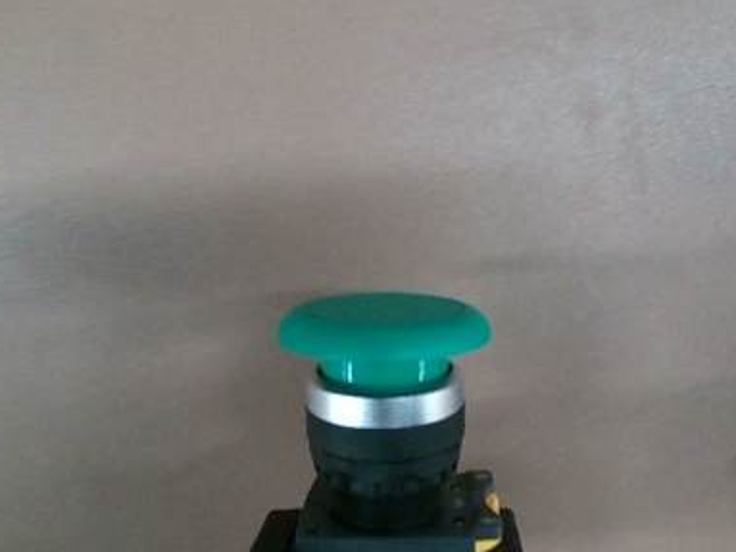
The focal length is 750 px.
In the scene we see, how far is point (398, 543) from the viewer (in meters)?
0.130

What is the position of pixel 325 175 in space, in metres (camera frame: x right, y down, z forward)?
(-0.010, -0.025, 0.192)

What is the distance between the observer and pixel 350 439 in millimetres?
128

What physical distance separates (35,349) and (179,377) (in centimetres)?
3.8

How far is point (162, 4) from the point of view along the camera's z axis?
18.9 cm

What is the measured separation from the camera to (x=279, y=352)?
199mm

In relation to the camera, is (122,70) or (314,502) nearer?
(314,502)

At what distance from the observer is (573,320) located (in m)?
0.192

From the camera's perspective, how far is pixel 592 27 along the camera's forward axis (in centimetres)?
18.2

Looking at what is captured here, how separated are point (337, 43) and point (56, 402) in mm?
119

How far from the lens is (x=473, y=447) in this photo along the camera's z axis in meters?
0.199

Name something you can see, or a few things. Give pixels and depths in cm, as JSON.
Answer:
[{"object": "green button", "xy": [381, 385], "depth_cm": 12.9}]

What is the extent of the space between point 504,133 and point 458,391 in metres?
0.081

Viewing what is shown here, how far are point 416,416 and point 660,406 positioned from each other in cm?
9.8

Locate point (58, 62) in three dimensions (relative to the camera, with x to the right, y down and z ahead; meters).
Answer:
(-0.077, -0.053, 0.193)

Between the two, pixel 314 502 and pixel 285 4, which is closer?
pixel 314 502

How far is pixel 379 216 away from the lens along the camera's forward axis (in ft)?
0.631
